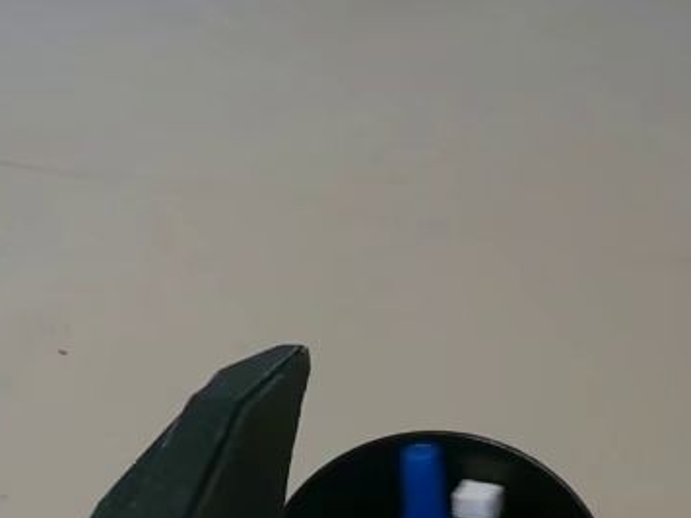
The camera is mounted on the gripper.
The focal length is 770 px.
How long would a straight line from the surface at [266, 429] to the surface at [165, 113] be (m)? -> Around 0.514 meters, point to point.
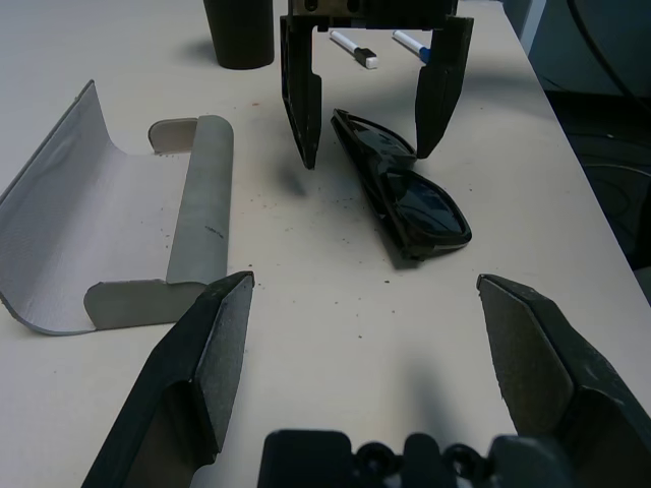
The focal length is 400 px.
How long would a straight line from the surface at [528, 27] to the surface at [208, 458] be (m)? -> Around 1.665 meters, point to point.
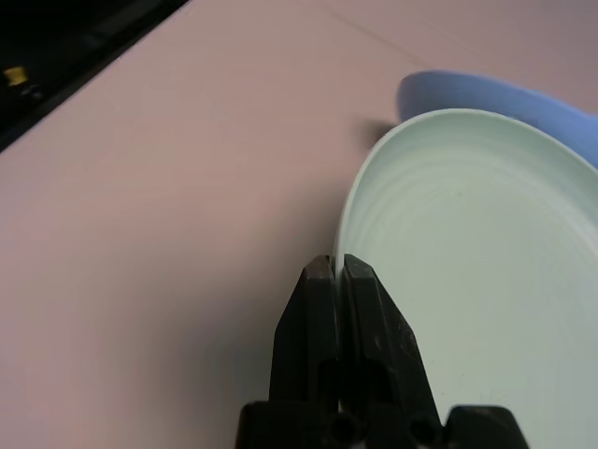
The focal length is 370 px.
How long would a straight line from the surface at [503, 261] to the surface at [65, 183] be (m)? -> Around 0.262 meters, point to point.
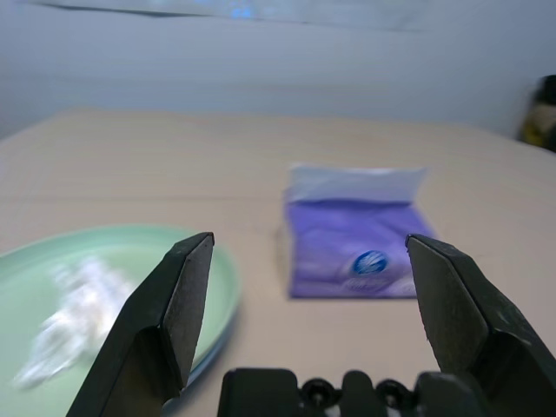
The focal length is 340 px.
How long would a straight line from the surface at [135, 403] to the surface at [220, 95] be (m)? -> Around 1.350 meters, point to point.
